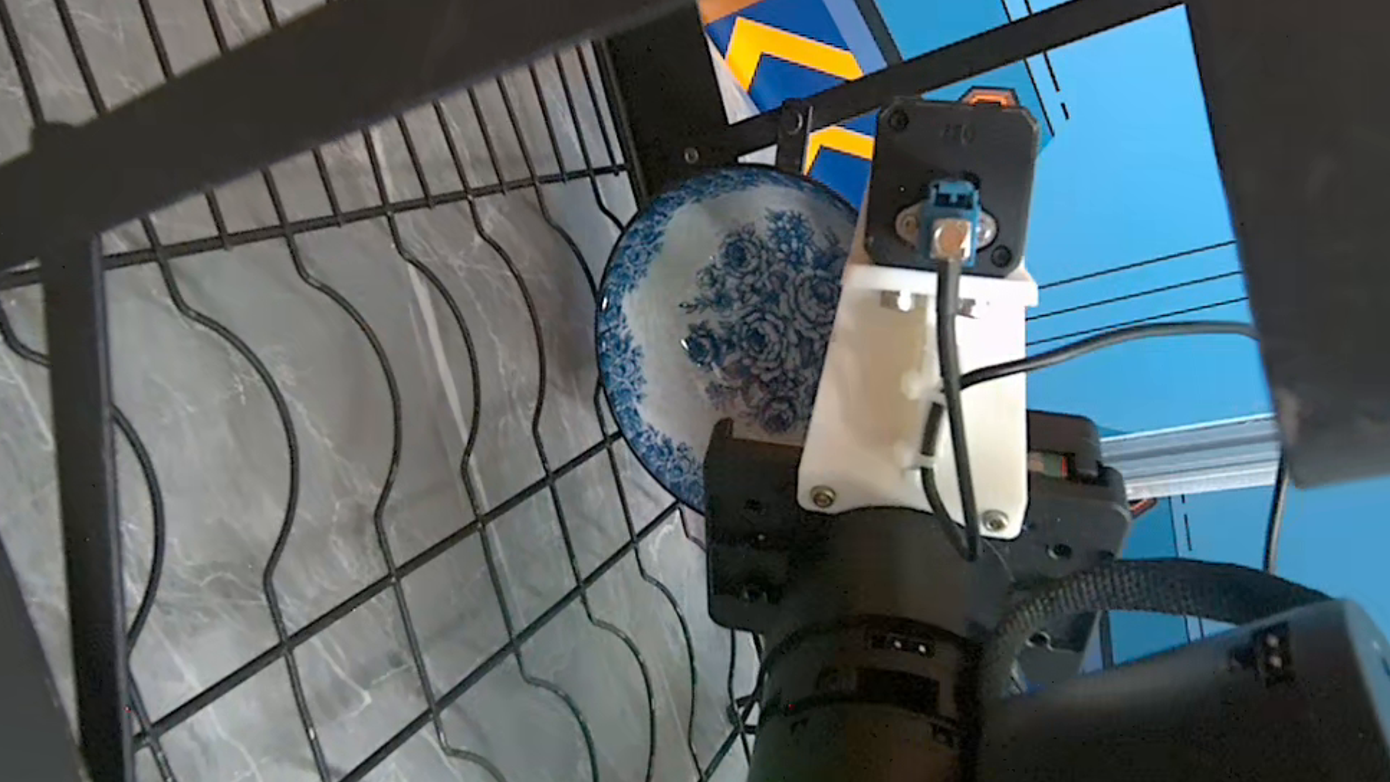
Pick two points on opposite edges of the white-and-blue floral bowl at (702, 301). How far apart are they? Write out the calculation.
True span ≈ 11.5 cm
Edges: (672, 495), (748, 165)
Span in pixels = √((748 - 672)² + (495 - 165)²) = 339 px
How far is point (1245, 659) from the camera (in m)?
0.142
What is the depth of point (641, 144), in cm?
40.0
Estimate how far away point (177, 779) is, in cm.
22.6
